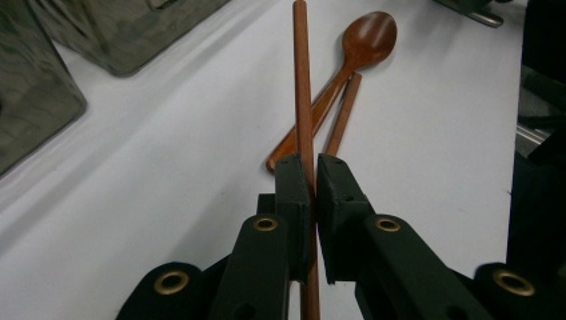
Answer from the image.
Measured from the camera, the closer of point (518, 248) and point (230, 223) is point (230, 223).
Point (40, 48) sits 130 millimetres from the camera.
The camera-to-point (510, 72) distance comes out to 273 millimetres.
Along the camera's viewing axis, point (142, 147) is 169 millimetres out.
